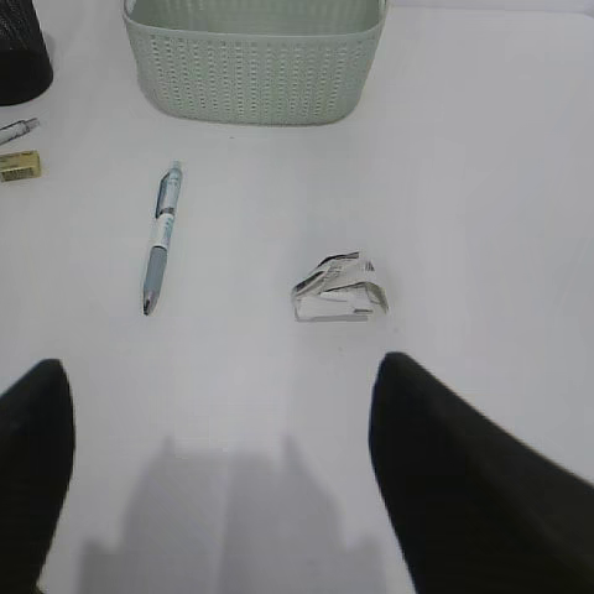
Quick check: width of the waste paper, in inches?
2.2 inches

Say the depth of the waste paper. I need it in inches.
15.9 inches

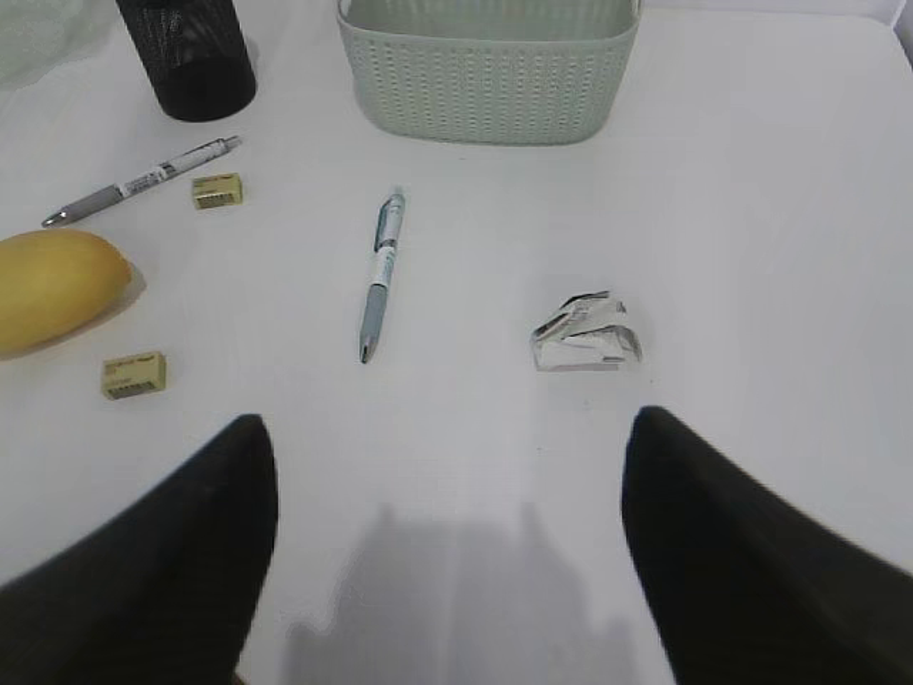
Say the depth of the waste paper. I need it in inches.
15.8 inches

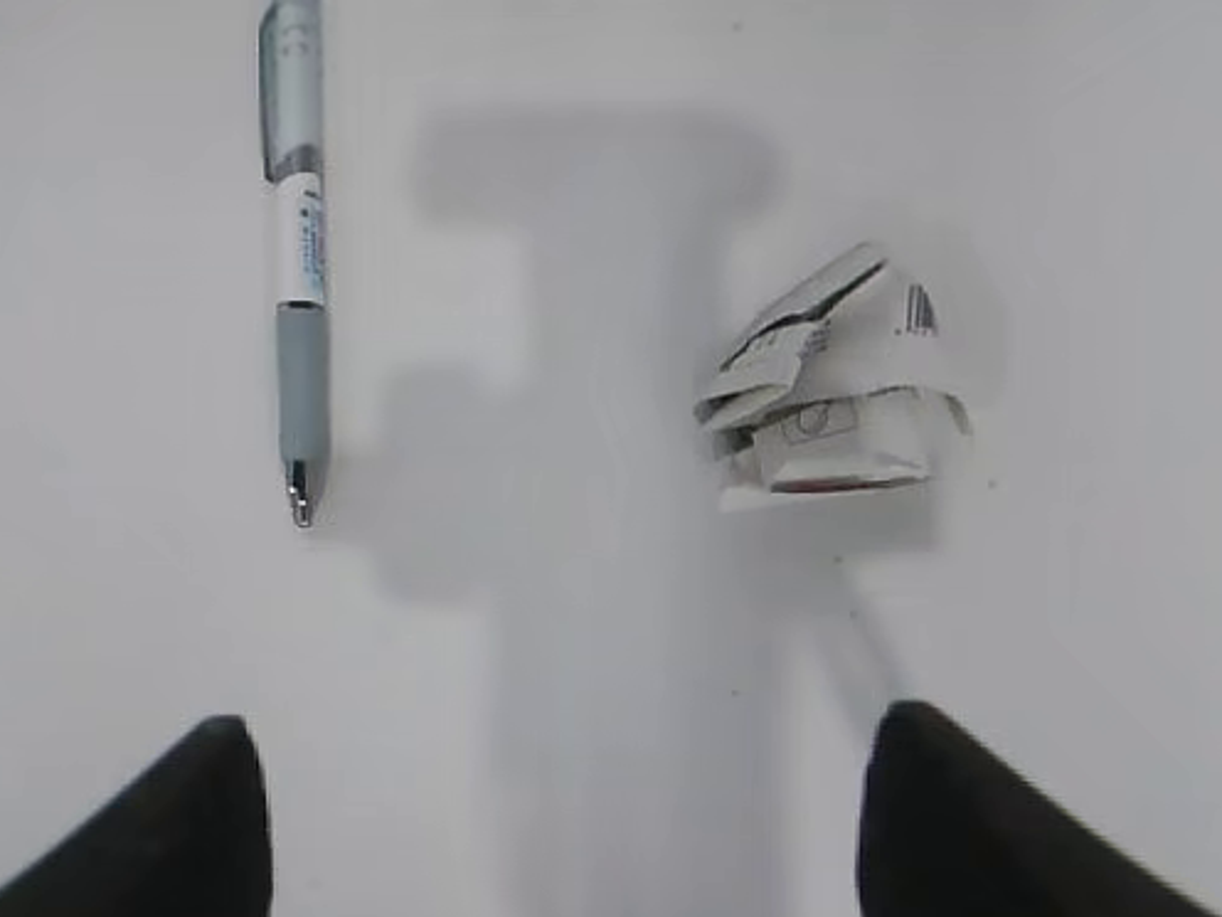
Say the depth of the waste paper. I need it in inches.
10.8 inches

